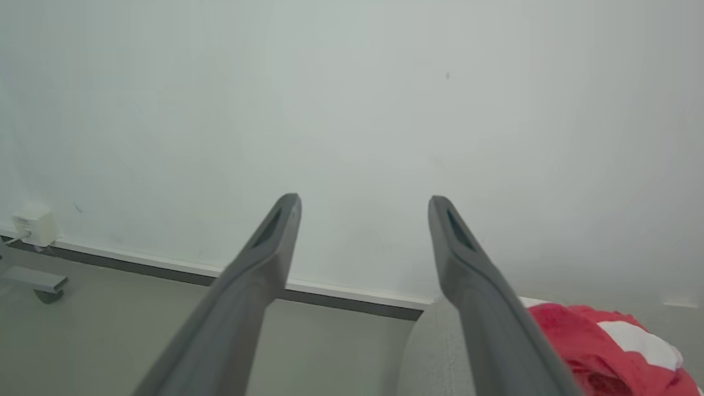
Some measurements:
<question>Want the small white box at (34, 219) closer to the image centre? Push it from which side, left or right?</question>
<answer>left</answer>
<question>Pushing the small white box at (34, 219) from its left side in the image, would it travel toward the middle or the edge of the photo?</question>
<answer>the middle</answer>
